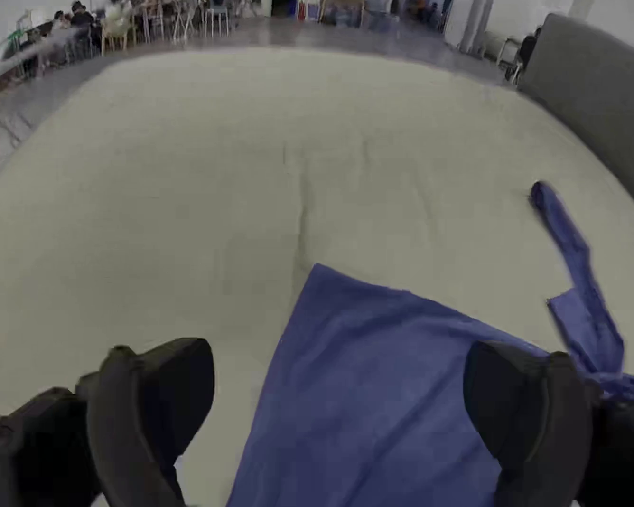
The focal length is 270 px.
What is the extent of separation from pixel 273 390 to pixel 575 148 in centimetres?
110.3

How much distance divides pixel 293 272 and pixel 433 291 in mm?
148

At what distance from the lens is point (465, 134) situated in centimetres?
49.8

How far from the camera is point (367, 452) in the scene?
173mm

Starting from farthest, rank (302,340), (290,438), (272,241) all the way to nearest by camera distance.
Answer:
(272,241) → (302,340) → (290,438)

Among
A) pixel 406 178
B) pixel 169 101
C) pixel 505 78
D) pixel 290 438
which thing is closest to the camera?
pixel 290 438

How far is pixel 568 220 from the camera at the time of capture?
1.059 ft

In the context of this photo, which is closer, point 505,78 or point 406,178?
point 406,178

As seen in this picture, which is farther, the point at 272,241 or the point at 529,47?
the point at 529,47

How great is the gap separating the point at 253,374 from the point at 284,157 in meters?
0.30

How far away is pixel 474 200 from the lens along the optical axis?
0.36m

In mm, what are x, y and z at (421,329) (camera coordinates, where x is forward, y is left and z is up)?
(235, -96, -74)

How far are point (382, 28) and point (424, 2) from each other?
2074mm

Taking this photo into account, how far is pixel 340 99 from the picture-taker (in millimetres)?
537

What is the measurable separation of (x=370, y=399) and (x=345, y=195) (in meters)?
0.24

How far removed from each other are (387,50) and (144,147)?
14.253 feet

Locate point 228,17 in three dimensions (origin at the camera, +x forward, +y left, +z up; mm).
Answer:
(3301, 1678, 4002)

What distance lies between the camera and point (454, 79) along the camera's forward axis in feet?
2.61

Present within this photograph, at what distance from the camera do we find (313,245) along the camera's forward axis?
0.29m

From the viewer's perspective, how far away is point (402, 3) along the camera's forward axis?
457.9 centimetres

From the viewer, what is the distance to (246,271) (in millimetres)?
268

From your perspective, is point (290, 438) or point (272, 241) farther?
point (272, 241)

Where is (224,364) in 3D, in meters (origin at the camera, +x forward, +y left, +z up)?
(0.213, 0.080, -0.096)
